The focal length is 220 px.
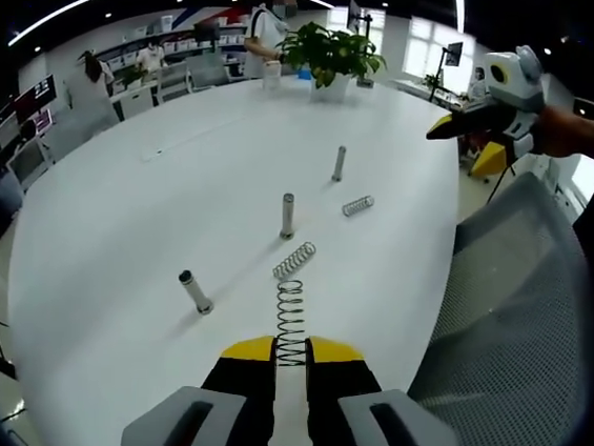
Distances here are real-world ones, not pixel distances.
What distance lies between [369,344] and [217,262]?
0.180 meters

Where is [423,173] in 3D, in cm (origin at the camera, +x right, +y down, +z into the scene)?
(27.3, -11.2, 42.0)

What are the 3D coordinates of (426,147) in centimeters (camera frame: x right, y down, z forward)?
(37.3, -22.3, 54.1)

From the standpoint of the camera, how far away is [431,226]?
298 mm

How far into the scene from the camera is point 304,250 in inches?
9.73

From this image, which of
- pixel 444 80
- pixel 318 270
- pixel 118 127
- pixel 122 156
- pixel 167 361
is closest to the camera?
pixel 167 361

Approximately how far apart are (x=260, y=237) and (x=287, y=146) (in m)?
0.252

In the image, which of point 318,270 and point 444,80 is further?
point 444,80

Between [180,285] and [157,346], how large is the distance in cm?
7.2

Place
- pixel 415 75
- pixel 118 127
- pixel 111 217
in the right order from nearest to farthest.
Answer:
pixel 111 217
pixel 118 127
pixel 415 75

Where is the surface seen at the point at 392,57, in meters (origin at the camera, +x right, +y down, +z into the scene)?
(2.240, -3.943, 3.805)

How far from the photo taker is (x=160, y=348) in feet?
0.510

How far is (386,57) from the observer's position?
3.887 meters

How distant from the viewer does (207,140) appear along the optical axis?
1.512ft

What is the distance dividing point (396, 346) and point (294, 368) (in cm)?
9.9

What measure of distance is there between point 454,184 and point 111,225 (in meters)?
0.667

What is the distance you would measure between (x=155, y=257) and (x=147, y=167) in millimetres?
257

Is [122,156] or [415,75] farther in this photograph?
[415,75]

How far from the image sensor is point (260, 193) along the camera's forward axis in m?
0.324

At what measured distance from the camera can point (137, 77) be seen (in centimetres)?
207.7

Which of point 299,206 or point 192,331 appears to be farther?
point 299,206

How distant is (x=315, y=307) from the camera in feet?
0.666

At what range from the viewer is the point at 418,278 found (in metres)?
0.231
